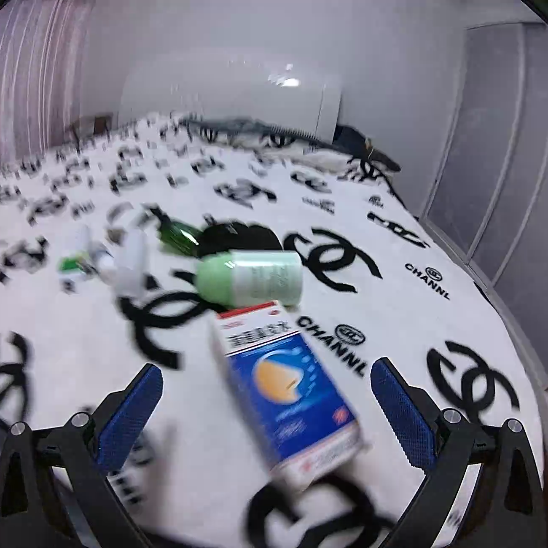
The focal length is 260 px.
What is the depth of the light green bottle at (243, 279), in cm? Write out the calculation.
True size ≈ 8.9 cm
Edges: (193, 279), (302, 279)
Apparent size = 302 − 193 = 109 px
Depth = focal length × true size ÷ apparent size = 260 × 8.9 ÷ 109 = 21.2 cm
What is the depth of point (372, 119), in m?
1.624
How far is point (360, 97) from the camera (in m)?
1.517
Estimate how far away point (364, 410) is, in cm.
15.3
